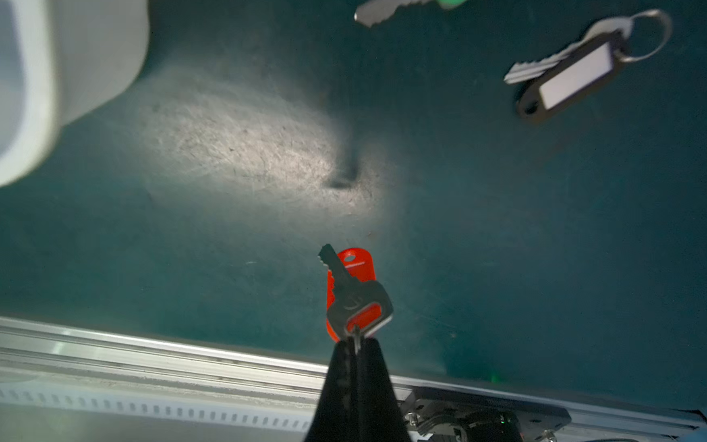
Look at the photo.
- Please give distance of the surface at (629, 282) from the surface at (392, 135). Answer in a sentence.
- It comes to 8.9 inches.
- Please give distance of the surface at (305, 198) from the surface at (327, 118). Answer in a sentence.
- It comes to 1.8 inches.
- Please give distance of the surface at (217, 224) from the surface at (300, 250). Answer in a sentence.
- It comes to 2.1 inches.
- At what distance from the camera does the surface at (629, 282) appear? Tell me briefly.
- 8.7 inches from the camera.
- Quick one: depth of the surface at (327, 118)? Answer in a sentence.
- It's about 5.3 inches away.
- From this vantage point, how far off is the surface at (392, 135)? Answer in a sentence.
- That's 5.6 inches.
